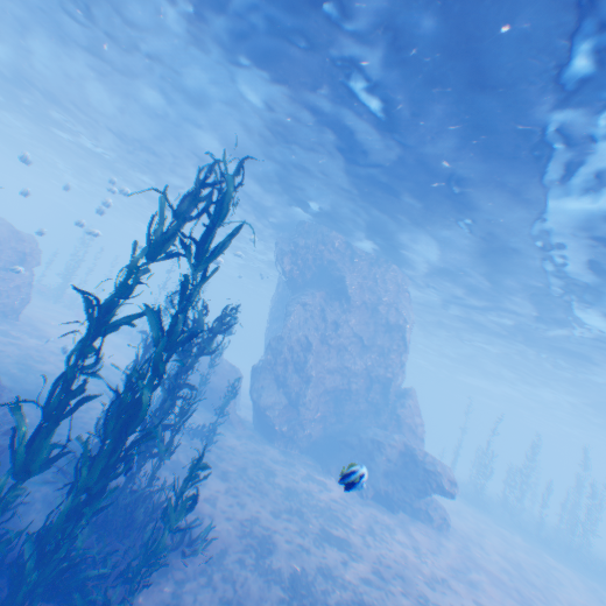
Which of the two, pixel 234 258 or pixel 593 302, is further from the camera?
pixel 234 258

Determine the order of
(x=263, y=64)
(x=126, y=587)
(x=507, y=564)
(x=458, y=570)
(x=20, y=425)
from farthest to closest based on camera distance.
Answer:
(x=507, y=564), (x=458, y=570), (x=263, y=64), (x=126, y=587), (x=20, y=425)

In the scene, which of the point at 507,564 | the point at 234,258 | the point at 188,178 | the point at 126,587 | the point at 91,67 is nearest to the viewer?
the point at 126,587

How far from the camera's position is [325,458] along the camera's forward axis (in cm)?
2096

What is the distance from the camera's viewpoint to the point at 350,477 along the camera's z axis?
600 centimetres

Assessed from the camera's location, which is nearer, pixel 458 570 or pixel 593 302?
pixel 458 570

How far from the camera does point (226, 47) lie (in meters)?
11.8

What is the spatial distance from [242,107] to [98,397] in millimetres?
12870

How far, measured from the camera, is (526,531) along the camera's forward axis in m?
30.5

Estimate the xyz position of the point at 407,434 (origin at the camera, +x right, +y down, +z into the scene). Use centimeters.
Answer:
(620, 772, 2283)

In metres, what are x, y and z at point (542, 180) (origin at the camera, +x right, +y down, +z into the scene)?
(7.52, -3.89, 11.55)

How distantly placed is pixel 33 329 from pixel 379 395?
19772 millimetres

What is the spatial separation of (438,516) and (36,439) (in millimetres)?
18925

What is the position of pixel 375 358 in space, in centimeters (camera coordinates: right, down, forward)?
(440, 328, 2290)

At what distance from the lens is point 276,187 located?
20.8 m

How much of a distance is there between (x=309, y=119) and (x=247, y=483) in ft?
43.9

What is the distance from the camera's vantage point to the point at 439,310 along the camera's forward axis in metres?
30.0

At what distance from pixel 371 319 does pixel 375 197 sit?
865 centimetres

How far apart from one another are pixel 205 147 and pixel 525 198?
51.3ft

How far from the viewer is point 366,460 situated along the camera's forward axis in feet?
63.9

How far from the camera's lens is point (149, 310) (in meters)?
7.05

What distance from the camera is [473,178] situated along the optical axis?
1289cm

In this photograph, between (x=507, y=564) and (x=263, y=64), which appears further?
(x=507, y=564)
